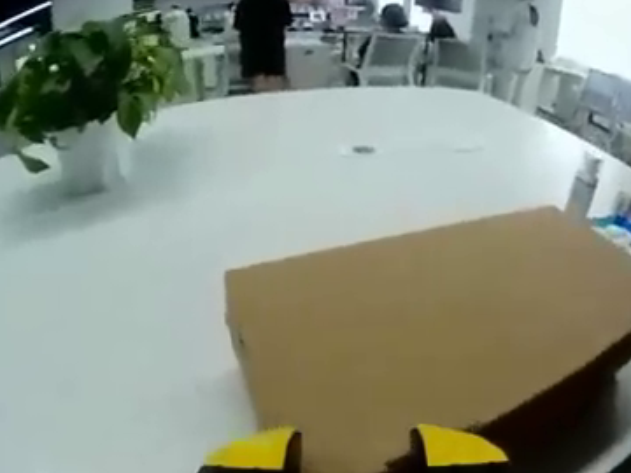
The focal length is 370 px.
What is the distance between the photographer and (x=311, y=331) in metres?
0.185

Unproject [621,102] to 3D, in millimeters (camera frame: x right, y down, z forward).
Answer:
(3494, -1697, 3020)

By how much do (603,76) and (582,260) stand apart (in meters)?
4.834

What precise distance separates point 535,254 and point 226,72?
10.475 ft

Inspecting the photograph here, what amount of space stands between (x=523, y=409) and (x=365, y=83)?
2784 millimetres

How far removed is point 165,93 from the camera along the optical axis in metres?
0.602

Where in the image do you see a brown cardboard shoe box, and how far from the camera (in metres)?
[447, 316], 0.188 metres

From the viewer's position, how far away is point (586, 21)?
3358mm

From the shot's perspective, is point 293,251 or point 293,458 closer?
point 293,458

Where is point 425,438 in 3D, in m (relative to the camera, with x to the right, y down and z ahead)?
(0.030, 0.057, 0.090)

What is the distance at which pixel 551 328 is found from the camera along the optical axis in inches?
6.71

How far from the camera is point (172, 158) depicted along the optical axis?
26.27 inches

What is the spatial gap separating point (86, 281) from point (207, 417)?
0.811 ft

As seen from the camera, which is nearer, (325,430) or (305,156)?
(325,430)

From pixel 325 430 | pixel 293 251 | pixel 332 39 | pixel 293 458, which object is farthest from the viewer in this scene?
pixel 332 39

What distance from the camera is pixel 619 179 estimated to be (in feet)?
2.000

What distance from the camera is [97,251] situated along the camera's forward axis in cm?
42.2

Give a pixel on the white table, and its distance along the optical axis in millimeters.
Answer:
(48,303), 341 millimeters

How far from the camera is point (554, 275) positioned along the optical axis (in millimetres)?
210
